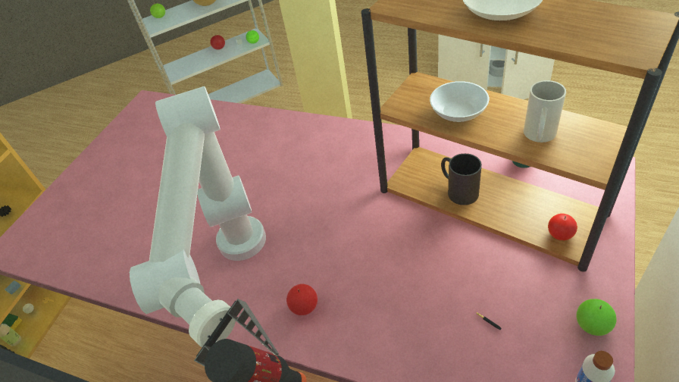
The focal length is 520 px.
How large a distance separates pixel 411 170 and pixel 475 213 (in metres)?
0.22

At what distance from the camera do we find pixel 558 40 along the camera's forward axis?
861 millimetres

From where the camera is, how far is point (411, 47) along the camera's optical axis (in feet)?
4.01

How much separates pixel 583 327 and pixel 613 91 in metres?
1.97

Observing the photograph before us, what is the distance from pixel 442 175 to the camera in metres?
1.37

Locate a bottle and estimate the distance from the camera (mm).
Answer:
(596, 368), 906 mm

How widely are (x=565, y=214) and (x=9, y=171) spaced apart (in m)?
1.90

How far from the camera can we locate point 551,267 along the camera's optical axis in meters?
1.16

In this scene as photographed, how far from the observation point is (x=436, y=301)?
1.14m

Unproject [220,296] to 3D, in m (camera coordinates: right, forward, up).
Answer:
(-0.282, 1.227, -0.250)

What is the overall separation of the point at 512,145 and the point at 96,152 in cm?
128.1

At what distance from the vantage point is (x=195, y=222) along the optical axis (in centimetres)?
139.9

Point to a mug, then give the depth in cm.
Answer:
[461, 184], 124.5 cm

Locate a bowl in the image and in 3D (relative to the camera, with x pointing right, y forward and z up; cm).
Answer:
(459,101), at (27.2, 117.4, 20.3)

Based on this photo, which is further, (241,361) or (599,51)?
(599,51)

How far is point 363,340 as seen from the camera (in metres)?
1.10

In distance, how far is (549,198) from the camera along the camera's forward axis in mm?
1276

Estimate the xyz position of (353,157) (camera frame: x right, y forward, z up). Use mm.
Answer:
(40, 1490, 97)

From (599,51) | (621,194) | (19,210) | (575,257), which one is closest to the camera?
(599,51)

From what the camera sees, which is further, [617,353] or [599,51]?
[617,353]
